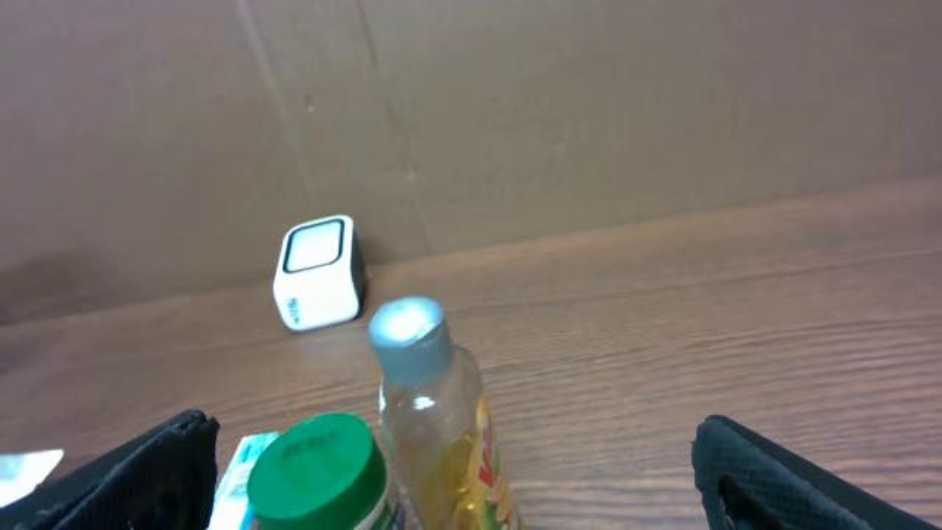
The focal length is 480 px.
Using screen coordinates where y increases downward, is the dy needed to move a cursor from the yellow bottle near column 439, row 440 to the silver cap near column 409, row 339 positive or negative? Negative
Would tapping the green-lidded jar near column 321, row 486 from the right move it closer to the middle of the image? No
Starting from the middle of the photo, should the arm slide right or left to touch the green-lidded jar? Left
